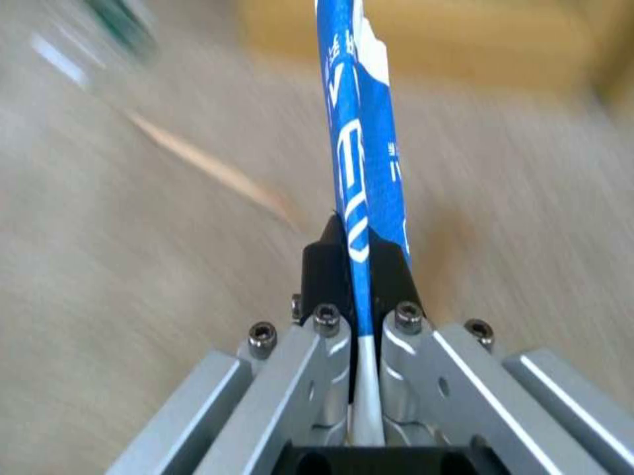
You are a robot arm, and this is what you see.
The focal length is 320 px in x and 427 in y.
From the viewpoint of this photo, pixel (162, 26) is 57.6 centimetres away.
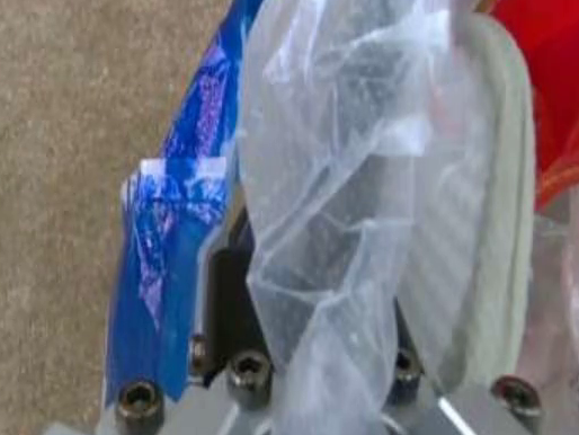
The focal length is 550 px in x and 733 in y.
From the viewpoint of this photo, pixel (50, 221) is 36.2 centimetres away.
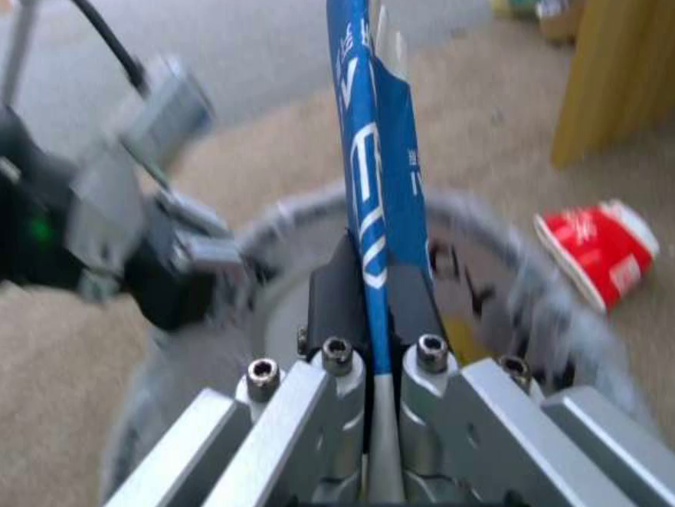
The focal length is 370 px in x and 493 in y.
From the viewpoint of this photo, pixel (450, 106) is 87.8 centimetres away.
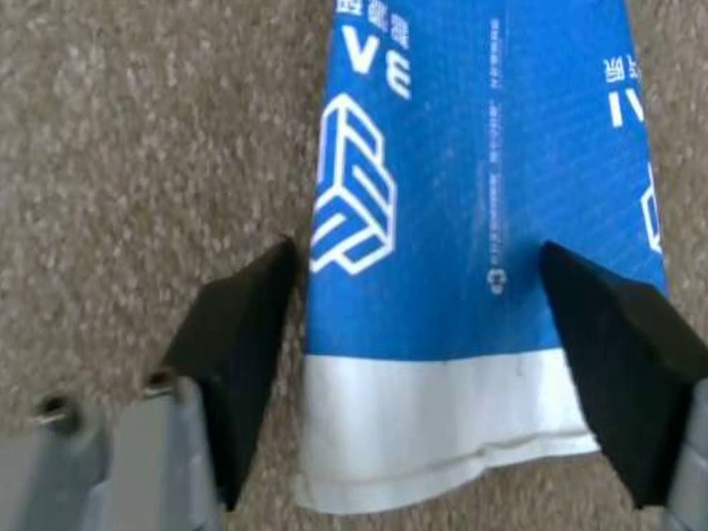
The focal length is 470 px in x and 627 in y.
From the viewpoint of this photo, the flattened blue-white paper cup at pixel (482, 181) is 12.5 centimetres away.
